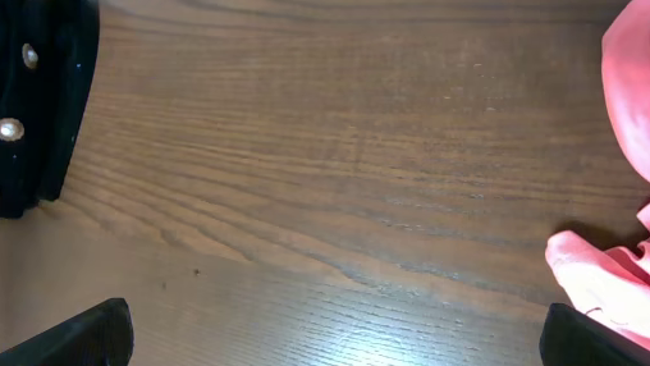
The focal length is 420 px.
The surface at (371,270) has a depth from the camera of 295 mm.
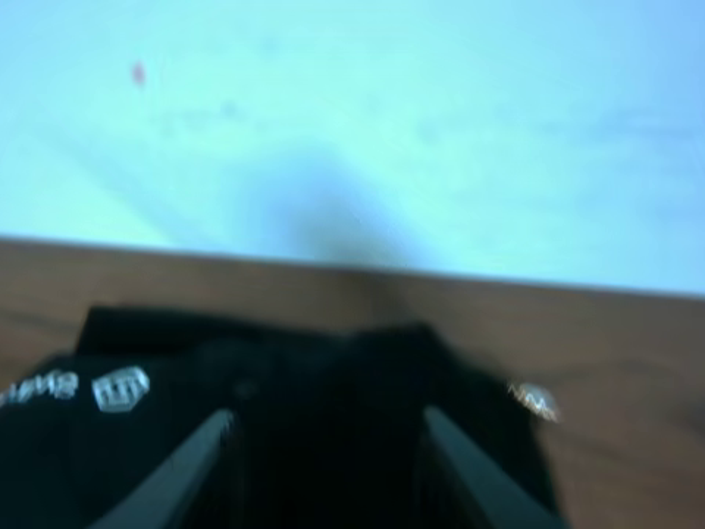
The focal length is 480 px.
The surface at (5,99) has a depth from the camera of 308 mm.
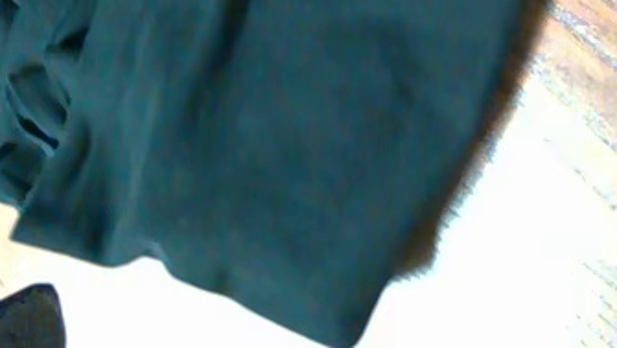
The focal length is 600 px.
The surface at (19,277) has a depth from the camera of 377 mm.
